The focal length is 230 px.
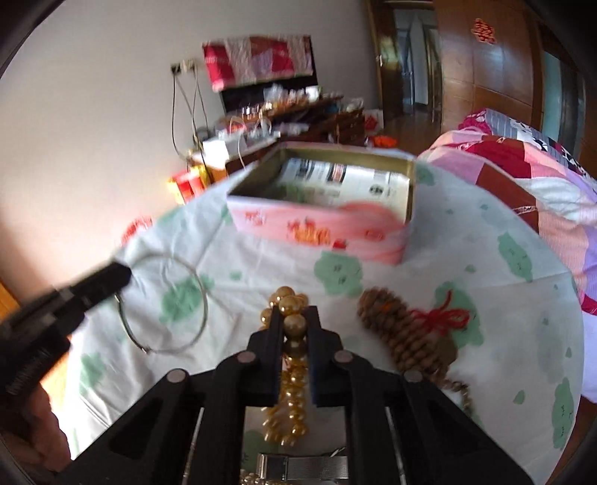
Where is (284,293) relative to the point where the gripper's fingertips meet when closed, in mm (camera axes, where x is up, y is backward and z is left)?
(16, 7, 5)

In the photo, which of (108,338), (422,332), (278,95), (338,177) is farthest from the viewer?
(278,95)

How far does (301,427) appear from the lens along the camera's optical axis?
0.108m

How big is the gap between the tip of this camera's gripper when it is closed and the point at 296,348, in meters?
0.031

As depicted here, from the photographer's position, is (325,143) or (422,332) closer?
(422,332)

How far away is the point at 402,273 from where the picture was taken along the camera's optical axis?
0.622 ft

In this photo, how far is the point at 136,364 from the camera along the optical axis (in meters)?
0.154

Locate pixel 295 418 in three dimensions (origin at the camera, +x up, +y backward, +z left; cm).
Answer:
(-9.4, -10.7, -0.3)

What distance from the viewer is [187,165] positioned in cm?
131.6

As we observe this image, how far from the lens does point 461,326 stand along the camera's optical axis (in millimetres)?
133

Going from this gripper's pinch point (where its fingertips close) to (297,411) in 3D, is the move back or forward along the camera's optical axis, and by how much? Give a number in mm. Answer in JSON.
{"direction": "back", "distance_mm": 22}

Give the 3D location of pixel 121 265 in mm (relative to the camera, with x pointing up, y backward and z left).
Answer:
(-7, -115, 106)

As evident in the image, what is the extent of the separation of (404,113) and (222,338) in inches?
161.41

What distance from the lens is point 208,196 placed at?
0.332 meters

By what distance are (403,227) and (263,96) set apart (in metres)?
1.585

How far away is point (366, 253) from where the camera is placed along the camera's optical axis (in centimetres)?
20.5

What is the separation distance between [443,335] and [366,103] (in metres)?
2.925

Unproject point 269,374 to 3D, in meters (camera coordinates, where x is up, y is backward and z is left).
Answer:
(-0.039, -0.067, 0.007)

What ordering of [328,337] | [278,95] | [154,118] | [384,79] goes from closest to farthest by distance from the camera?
1. [328,337]
2. [154,118]
3. [278,95]
4. [384,79]

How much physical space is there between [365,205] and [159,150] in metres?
1.393

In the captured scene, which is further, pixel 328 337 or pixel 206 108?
pixel 206 108

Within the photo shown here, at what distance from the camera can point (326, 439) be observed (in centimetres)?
10.7

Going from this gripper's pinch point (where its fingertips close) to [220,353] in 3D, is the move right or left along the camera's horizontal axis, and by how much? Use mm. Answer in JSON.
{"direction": "left", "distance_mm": 56}

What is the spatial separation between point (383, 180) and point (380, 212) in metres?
0.072

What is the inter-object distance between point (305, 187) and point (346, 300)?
185 mm

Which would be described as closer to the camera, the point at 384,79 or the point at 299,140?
the point at 299,140

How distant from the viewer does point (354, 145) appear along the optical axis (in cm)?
179.7
